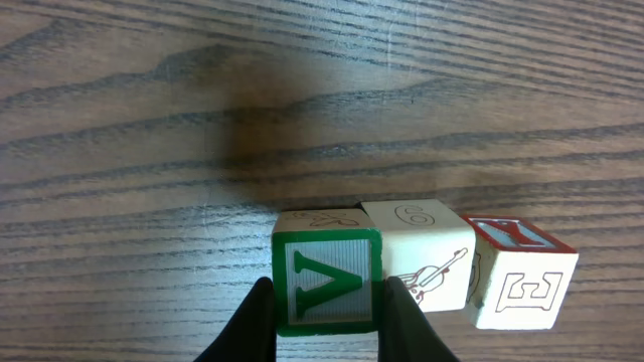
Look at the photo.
Distance of the surface at (607, 142) from the lens?
Answer:
5.0 in
Find out if the surface at (577, 17) is farther than 7 in from the camera
True or false?
Answer:
False
How far is the surface at (562, 78) beyond the surface at (257, 330) as seen from the camera?
Answer:
1.8 in
Estimate the camera's range to the violin drawing at (431, 276).
Answer:
4.0 in
please estimate depth for the surface at (384, 242)
Answer:
3.8 in
In this picture, how far from the camera is the surface at (548, 264)?
Answer:
4.1 in
How far away does the surface at (325, 264) sit from the point where this was shot?
Answer:
3.4 in
